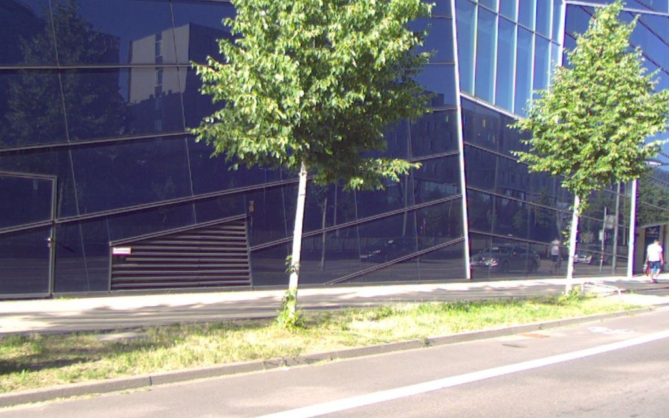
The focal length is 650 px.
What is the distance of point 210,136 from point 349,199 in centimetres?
822

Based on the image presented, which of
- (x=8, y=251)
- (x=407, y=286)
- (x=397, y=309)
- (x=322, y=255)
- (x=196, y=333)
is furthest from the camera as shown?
(x=407, y=286)

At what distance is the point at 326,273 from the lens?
1678 centimetres

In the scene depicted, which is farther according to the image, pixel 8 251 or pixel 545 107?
pixel 545 107

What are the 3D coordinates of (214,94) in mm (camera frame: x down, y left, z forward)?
(-1748, 1897, 10165)

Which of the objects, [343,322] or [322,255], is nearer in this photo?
[343,322]

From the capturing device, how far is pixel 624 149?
16390mm

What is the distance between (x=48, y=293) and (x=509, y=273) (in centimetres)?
1698

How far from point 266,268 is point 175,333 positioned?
6628 millimetres

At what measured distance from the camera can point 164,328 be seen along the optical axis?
354 inches

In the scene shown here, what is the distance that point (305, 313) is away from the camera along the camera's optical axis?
11422 millimetres

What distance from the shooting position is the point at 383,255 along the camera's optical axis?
1850 centimetres

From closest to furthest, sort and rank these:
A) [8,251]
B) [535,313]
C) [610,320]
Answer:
[8,251]
[535,313]
[610,320]

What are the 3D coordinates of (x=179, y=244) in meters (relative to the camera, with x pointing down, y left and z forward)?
(0.71, 3.26, 13.33)

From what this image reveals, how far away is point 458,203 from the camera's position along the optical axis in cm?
2141

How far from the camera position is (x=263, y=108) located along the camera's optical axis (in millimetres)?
8551

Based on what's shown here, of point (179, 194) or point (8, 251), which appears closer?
point (8, 251)

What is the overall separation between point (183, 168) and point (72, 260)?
309cm

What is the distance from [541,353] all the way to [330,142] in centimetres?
438

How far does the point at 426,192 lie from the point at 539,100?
13.2 ft

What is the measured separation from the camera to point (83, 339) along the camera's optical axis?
26.2 feet

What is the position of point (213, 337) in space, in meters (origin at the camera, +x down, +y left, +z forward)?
(1.69, 1.63, 8.61)

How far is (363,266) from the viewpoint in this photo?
17953 mm
